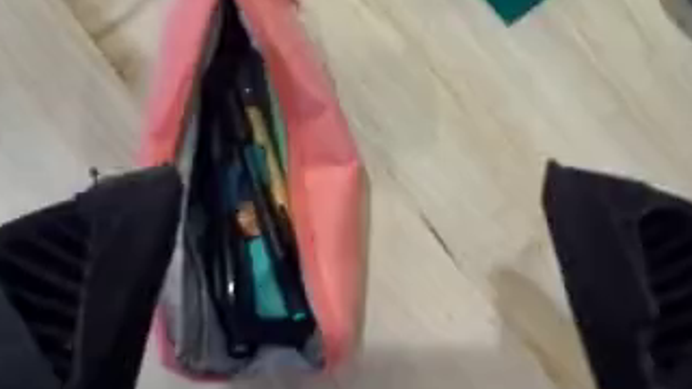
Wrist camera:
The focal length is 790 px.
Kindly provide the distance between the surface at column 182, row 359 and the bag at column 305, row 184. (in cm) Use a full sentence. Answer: In the real scene, the surface at column 182, row 359 and the bag at column 305, row 184 are separated by 9.3 cm, point to point.
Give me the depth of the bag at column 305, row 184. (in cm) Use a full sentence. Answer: The camera sees the bag at column 305, row 184 at a depth of 36.3 cm.
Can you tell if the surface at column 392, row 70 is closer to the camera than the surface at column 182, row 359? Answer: no
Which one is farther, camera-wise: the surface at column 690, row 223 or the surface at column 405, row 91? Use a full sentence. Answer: Of the two, the surface at column 690, row 223 and the surface at column 405, row 91, the farther is the surface at column 405, row 91.
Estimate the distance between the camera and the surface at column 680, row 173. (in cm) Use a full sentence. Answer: The estimated depth of the surface at column 680, row 173 from the camera is 45.0 cm.
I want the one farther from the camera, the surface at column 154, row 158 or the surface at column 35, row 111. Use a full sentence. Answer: Of the pair the surface at column 154, row 158 and the surface at column 35, row 111, the one farther out is the surface at column 35, row 111.
